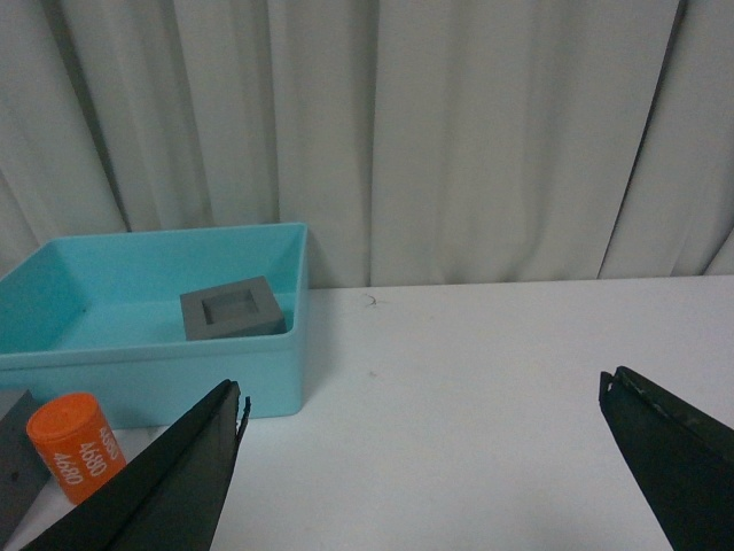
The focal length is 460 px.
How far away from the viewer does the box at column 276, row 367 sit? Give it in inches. Its depth is about 16 inches.
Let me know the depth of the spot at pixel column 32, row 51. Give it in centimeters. Depth: 46 centimeters.
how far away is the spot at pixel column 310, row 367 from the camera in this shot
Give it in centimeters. Depth: 50 centimeters.
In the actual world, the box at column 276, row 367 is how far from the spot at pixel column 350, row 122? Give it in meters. It's about 0.28 meters.
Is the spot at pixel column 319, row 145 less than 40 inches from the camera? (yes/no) yes
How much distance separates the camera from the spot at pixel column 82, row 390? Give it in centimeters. 39 centimeters.
